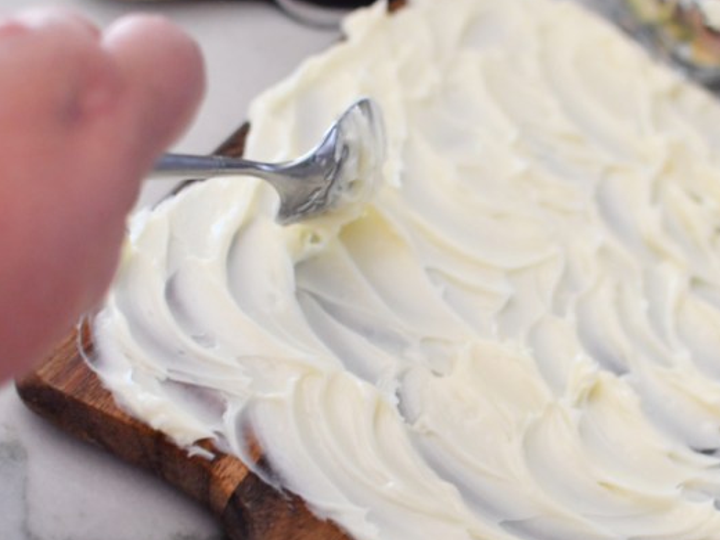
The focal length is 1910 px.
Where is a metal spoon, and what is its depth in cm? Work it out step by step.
Pixel: (310, 171)
Edge pixels: (153, 175), (385, 154)
Apparent size = sqrt((385 - 153)^2 + (175 - 154)^2) = 233 px
Physical size: about 6.4 cm
Distance from the camera = focal length * physical size / apparent size = 1910 * 6.4 / 233 = 52.5 cm
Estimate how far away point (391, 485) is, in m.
0.497
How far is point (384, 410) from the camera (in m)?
0.509
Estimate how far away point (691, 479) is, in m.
0.529
